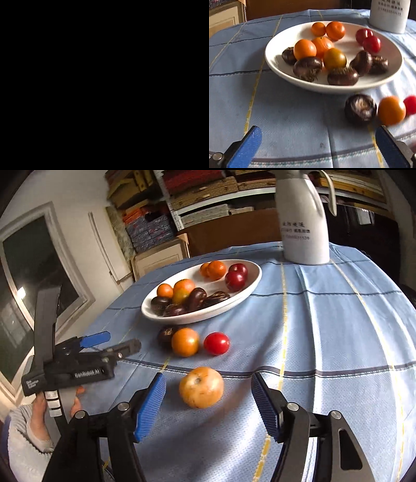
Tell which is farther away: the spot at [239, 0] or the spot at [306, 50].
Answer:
spot at [239, 0]
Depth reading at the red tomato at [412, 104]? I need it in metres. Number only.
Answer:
0.152
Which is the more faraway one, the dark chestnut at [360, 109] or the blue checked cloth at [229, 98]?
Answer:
blue checked cloth
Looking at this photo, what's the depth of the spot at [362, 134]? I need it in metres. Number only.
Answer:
0.151
